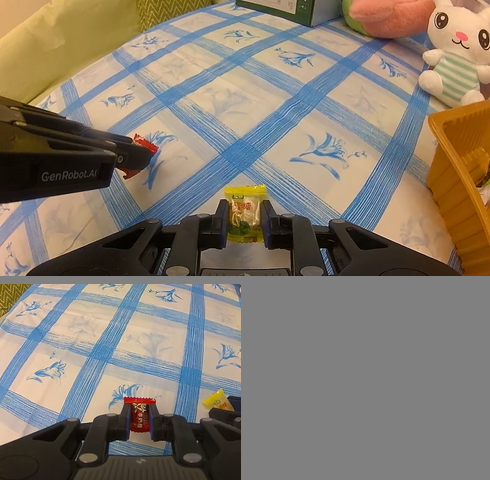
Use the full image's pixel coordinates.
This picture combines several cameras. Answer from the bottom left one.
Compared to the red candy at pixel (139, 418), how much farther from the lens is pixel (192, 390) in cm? 6.0
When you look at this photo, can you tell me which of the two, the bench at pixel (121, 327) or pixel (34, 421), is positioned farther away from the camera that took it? bench at pixel (121, 327)
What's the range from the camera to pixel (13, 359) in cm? 23.5
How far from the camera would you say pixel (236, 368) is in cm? 22.0
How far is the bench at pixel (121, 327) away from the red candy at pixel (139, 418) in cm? 15.9
